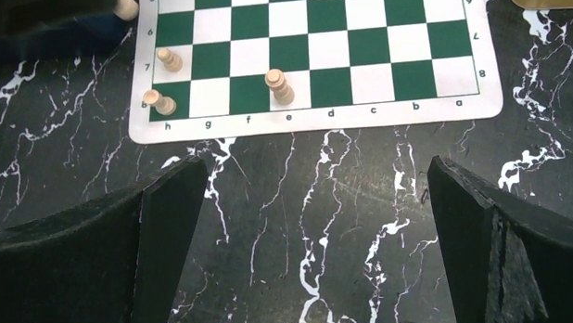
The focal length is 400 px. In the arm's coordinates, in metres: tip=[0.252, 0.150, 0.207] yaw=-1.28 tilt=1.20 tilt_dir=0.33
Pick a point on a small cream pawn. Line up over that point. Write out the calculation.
Small cream pawn: pixel (275, 77)
Going straight down, the gripper lands at: (346, 213)
Error right in the image ≈ -0.050 m
Error up in the image ≈ 0.101 m
Image right, in the arm's axes = (cos(yaw), sin(yaw)) = (cos(-1.28), sin(-1.28)) = (0.287, -0.958)
Image up, in the arm's axes = (-sin(yaw), cos(yaw)) = (0.958, 0.287)
Move = error right * image right + error up * image up = -0.050 * (0.287, -0.958) + 0.101 * (0.958, 0.287) = (0.082, 0.077) m
Goal = tip + move = (0.252, 0.150) + (0.082, 0.077) = (0.334, 0.227) m
Distance to move = sqrt(0.082^2 + 0.077^2) = 0.112 m
Already lined up (within 0.02 m)? 0.112 >= 0.02, so no
